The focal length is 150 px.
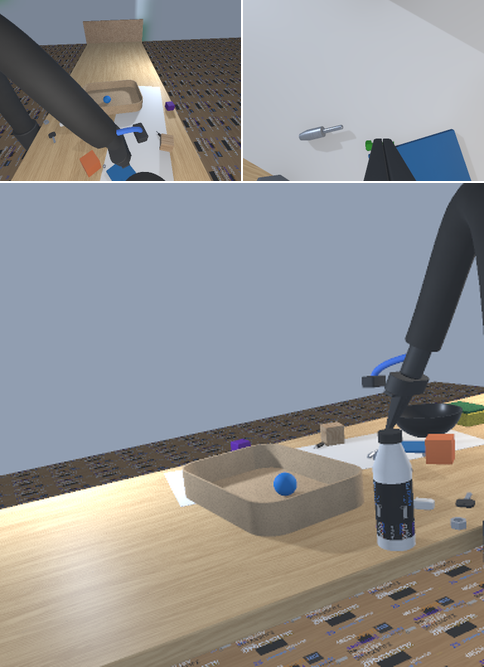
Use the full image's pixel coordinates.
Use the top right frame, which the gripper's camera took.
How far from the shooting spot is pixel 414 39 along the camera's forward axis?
127 millimetres

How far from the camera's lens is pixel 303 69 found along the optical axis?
0.459 feet

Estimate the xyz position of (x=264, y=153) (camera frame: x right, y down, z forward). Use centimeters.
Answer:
(-9.4, 6.1, 13.8)

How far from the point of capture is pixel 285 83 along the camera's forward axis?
14.1 cm

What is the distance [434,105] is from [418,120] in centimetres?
1.8

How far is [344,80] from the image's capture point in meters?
0.13

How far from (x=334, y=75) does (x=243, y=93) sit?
9.1cm

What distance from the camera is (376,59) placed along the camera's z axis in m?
0.13

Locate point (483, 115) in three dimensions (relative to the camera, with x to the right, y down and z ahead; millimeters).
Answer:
(96, 20, 113)

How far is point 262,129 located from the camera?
14.1 centimetres

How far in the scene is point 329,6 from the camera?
141 mm

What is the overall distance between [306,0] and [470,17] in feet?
0.45

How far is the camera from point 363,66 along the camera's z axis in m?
0.13

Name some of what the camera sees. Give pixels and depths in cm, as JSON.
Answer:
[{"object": "plug", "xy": [318, 132], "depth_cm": 12.2}, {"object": "tile", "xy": [442, 176], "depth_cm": 10.8}]

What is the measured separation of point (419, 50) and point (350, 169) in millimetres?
117
